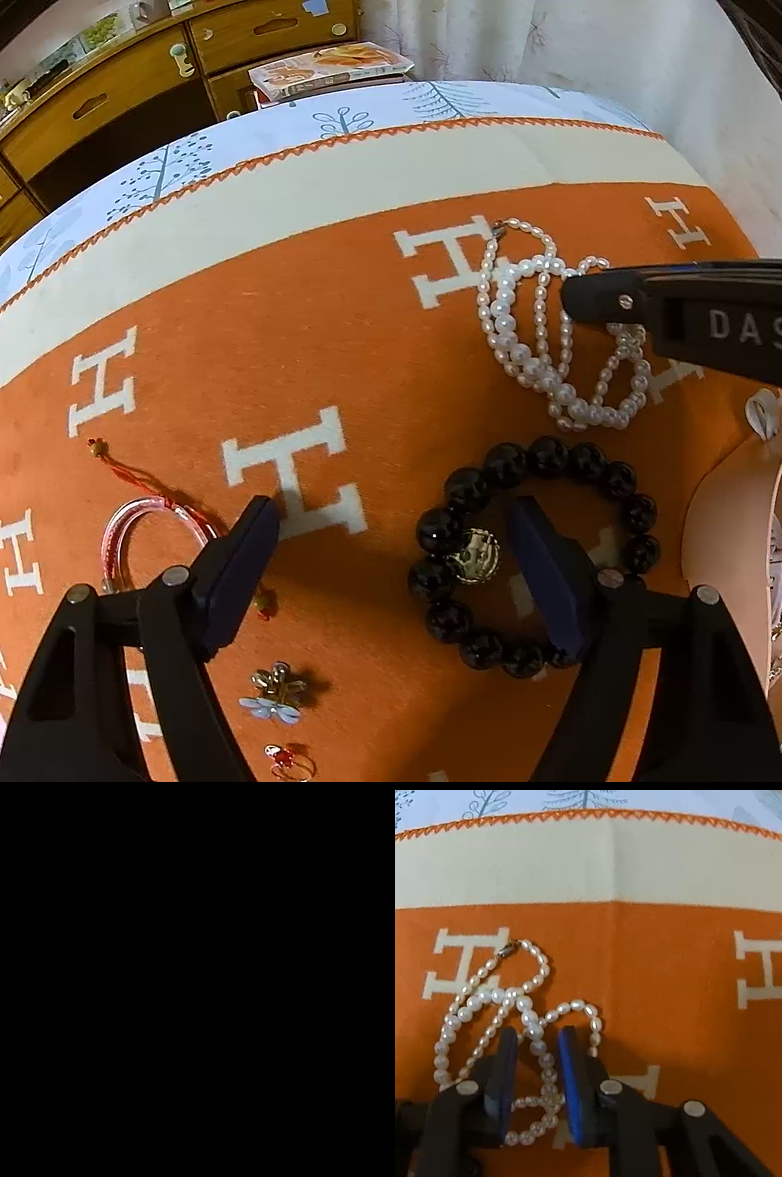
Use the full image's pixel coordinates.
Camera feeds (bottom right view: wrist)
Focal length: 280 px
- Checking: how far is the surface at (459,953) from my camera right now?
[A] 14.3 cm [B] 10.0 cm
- [A] 14.3 cm
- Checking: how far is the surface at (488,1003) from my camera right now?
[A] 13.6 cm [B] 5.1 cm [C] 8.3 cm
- [A] 13.6 cm
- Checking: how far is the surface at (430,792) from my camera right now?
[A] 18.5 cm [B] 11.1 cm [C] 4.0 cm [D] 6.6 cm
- [A] 18.5 cm
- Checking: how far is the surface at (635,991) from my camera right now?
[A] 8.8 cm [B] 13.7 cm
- [B] 13.7 cm
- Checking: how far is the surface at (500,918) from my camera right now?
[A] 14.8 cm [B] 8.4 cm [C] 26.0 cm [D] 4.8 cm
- [A] 14.8 cm
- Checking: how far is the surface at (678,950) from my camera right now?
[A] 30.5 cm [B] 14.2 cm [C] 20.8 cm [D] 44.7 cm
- [B] 14.2 cm
